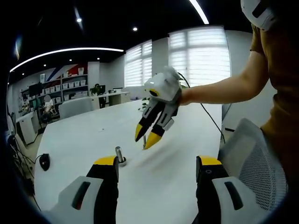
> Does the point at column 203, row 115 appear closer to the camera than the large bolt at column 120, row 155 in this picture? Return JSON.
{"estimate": false}
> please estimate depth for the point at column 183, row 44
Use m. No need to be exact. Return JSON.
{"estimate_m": 2.16}
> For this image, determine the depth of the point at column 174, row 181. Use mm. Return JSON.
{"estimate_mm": 223}
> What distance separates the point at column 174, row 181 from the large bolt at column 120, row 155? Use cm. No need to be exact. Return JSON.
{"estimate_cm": 17}
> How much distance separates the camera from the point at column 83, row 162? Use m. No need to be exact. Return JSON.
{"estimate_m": 0.26}
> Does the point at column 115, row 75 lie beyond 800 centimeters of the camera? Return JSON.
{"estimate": false}
